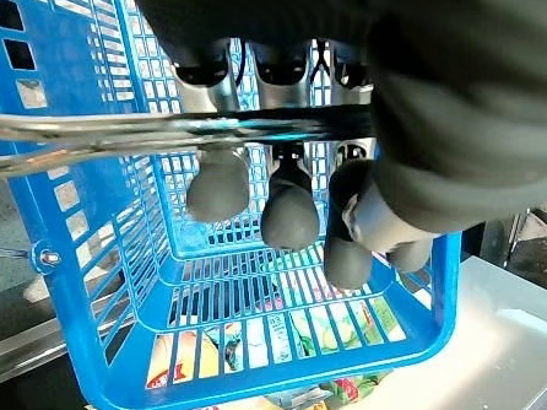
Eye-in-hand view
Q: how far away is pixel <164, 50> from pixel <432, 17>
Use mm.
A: around 69 mm
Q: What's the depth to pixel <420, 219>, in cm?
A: around 8.0 cm
